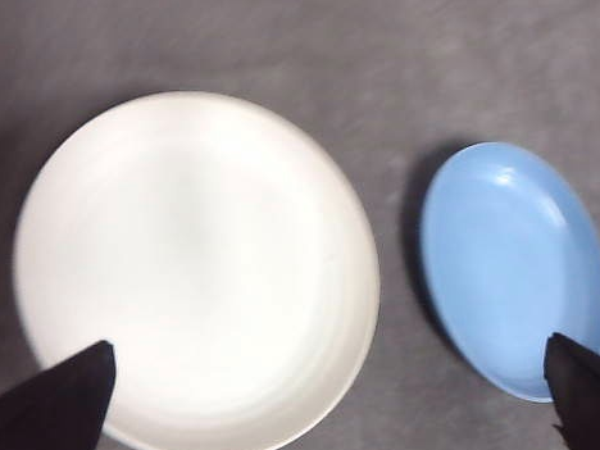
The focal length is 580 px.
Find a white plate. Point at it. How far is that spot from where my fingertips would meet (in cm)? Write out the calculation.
Where the fingertips would meet: pixel (337, 353), depth ≈ 12.3 cm
White plate: pixel (190, 235), depth ≈ 34.0 cm
Forward = object depth - fingertip depth = 34.0 - 12.3 = 21.7 cm
Right of the fingertips ≈ -8.4 cm
Down from the fingertips ≈ -1.7 cm
Straight-line distance = √(forward² + right² + down²) = √(21.7² + (-8.4)² + (-1.7)²) = 23.3 cm
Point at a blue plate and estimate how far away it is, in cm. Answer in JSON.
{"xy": [516, 263], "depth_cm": 47.3}
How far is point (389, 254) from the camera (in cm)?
41.2
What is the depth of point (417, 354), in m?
0.400
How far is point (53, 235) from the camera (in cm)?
29.5
